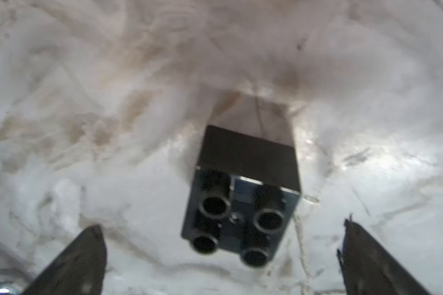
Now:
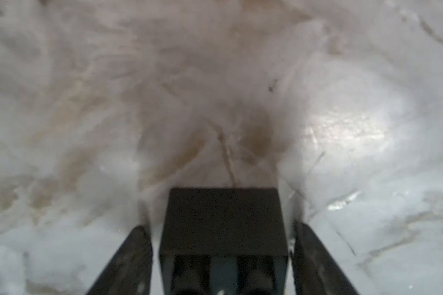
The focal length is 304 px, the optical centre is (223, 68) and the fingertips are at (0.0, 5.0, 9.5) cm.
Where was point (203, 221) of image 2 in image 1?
[231, 151]
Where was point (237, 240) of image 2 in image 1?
[257, 170]
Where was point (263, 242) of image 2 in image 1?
[280, 177]
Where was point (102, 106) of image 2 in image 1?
[161, 55]
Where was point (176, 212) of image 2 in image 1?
[210, 140]
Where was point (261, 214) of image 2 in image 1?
[281, 157]
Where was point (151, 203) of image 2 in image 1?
[192, 144]
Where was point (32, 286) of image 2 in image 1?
[84, 220]
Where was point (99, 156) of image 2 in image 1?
[154, 100]
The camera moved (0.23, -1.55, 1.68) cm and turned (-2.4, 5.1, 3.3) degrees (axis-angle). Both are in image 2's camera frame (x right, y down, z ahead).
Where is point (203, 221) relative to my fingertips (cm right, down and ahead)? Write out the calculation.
Same point in image 1: (231, 151)
Lens distortion: small
With the camera's turn undone = (231, 151) rotated by (2.4, -5.1, -3.3) degrees = (208, 138)
Parallax in y = 138 - 221 = -83 px
Pixels from centre = 138 - 68 = 70 px
Depth = (focal length * move down - pixels from centre * move ahead) / parallax = (304 * (-1.55) - 70 * 1.68) / (-83) = (-471.2 - 117.6) / (-83) = -588.8 / (-83) = 7.1 cm
Right of the camera ~ -0.5 cm
Down from the camera ~ 3.4 cm
Offset = (right, down, depth) - fingertips = (-0.5, 3.4, 7.1) - (0.0, 5.0, 9.5) = (-0.5, -1.6, -2.4) cm
If I closed now, would that point be between the fingertips? no
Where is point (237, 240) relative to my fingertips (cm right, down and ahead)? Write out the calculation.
Same point in image 1: (257, 170)
Lens distortion: small
With the camera's turn undone = (257, 170) rotated by (2.4, -5.1, -3.3) degrees = (235, 154)
Parallax in y = 154 - 240 = -86 px
Pixels from centre = 154 - 68 = 86 px
Depth = (focal length * move down - pixels from centre * move ahead) / parallax = (304 * (-1.55) - 86 * 1.68) / (-86) = (-471.2 - 144.48) / (-86) = -615.68 / (-86) = 7.2 cm
Right of the camera ~ 0.3 cm
Down from the camera ~ 3.8 cm
Offset = (right, down, depth) - fingertips = (0.3, 3.8, 7.2) - (0.0, 5.0, 9.5) = (0.3, -1.2, -2.3) cm
If I closed now, would that point be between the fingertips? no
